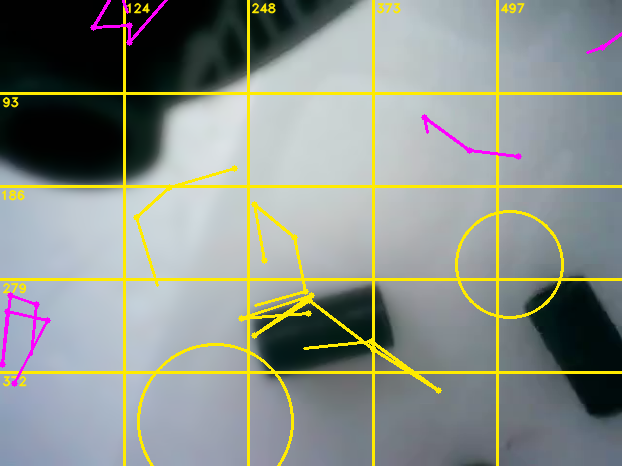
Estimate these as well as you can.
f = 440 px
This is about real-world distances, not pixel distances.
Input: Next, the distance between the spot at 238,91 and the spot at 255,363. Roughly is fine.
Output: ~7 inches
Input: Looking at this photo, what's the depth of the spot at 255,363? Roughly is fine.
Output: ~10 inches
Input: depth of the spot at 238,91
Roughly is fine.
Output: ~11 inches
